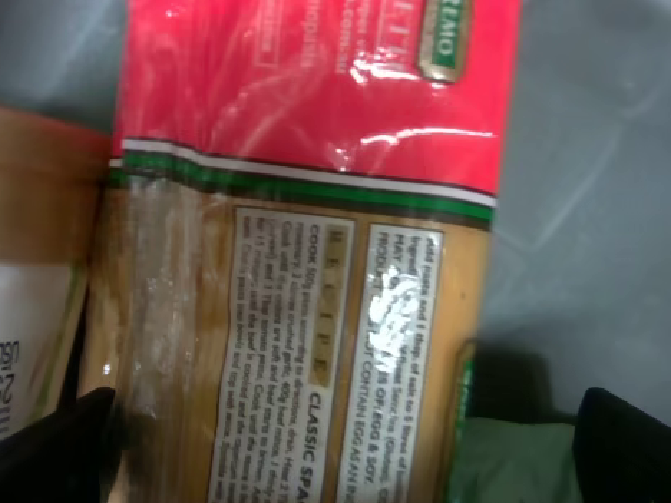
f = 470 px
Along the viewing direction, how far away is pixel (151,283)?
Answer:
Approx. 80 mm
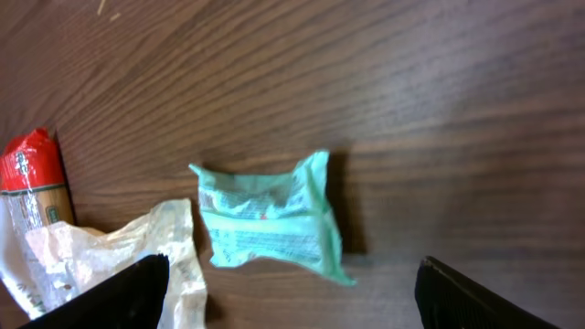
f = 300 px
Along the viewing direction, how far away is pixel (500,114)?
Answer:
Approx. 143 mm
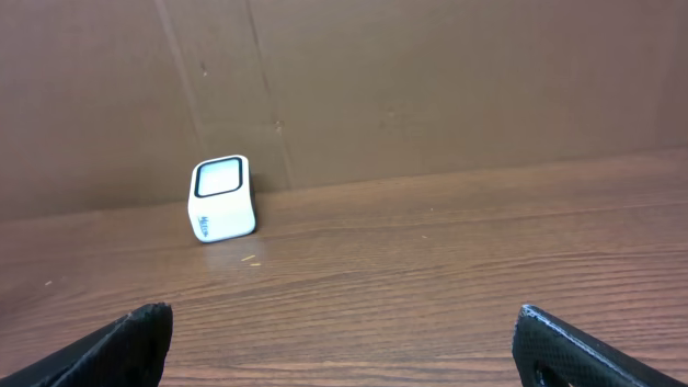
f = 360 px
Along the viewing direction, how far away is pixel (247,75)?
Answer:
Approx. 576 mm
